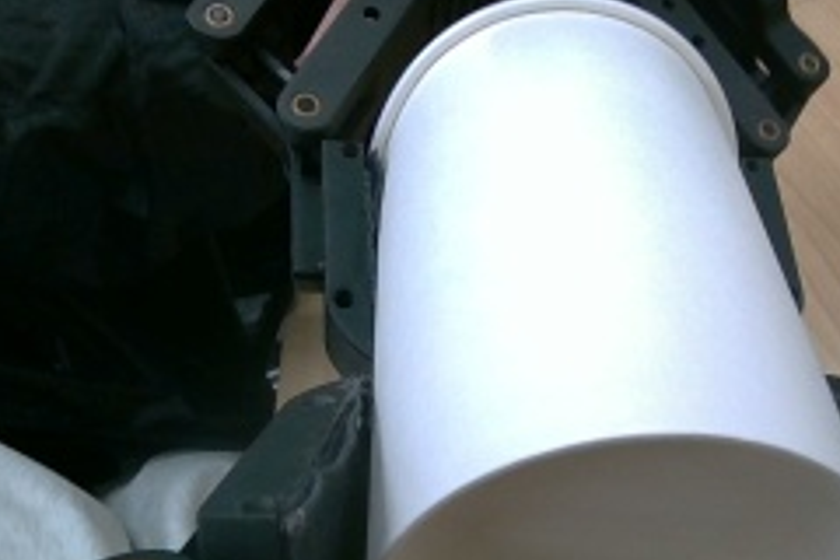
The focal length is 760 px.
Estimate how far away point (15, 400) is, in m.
0.335
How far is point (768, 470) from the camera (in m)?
0.070
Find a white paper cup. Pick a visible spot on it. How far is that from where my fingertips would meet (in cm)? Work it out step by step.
Where the fingertips would meet: at (590, 436), depth ≈ 11.2 cm
White paper cup: at (628, 554), depth ≈ 7.8 cm
Forward = object depth - fingertip depth = 7.8 - 11.2 = -3.4 cm
Right of the fingertips ≈ 0.1 cm
Down from the fingertips ≈ 1.0 cm
Total distance = sqrt(forward^2 + right^2 + down^2) = sqrt((-3.4)^2 + 0.1^2 + 1.0^2) = 3.5 cm
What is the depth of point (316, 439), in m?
0.079
